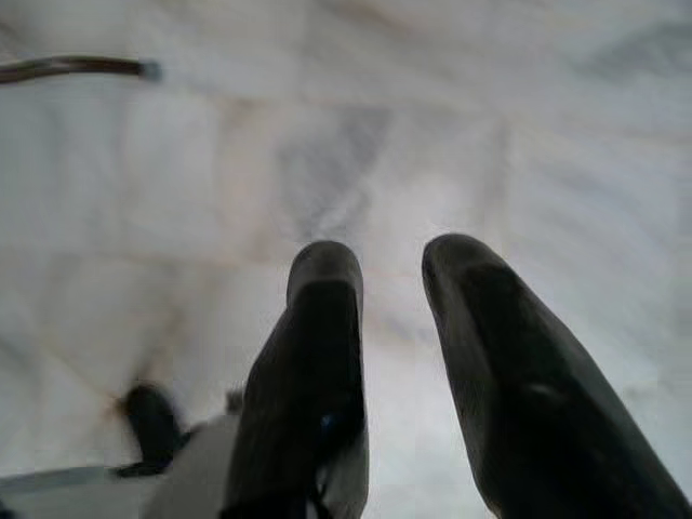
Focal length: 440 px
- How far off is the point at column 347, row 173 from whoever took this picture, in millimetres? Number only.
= 654
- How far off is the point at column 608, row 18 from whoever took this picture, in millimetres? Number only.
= 823
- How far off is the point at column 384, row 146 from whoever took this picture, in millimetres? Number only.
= 658
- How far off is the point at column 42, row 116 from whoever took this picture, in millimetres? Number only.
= 763
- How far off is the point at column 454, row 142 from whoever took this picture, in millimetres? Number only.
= 661
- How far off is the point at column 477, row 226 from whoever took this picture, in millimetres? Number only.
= 641
